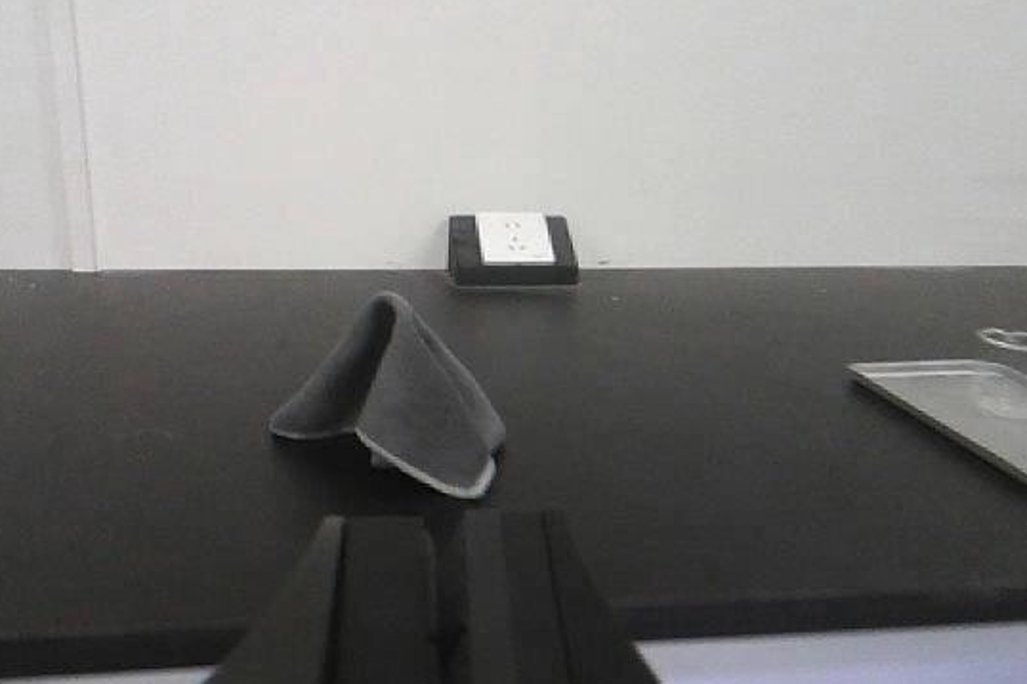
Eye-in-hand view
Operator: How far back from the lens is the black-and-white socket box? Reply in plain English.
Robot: The black-and-white socket box lies at roughly 109.9 centimeters from the camera.
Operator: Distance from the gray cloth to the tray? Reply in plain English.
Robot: The estimated distance from the gray cloth to the tray is 46.2 centimeters.
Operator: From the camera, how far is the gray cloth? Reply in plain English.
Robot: The distance from the camera to the gray cloth comes out to 59.0 centimeters.
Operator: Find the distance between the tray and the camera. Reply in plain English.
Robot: Looking through the camera, the tray is about 73.6 centimeters away.
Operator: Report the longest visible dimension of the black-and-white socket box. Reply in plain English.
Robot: The true length of the black-and-white socket box, not its pixel size, is 14.7 centimeters.
